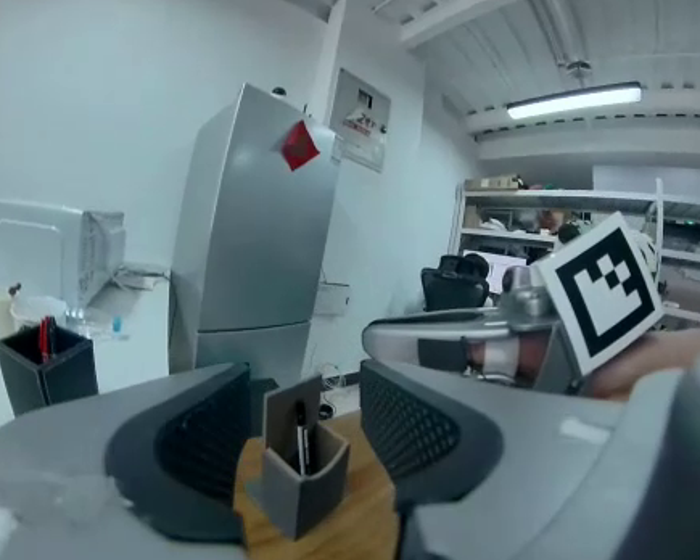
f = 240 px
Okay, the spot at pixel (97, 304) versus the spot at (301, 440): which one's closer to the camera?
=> spot at (301, 440)
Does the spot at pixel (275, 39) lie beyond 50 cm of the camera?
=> yes
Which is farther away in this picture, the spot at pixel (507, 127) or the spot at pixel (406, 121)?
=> spot at pixel (507, 127)
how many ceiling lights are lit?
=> There is one lit ceiling light.
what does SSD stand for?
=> solid-state drive
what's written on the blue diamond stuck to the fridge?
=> The diamond on the fridge is red, not blue, and I can't make out any writing on it.
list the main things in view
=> fridge, pen holders, pens, black-and-white marker tag, office chair, shelves, wall poster, ceiling light, gripper jaws, wooden surface
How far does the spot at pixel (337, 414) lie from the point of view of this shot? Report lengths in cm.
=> 145
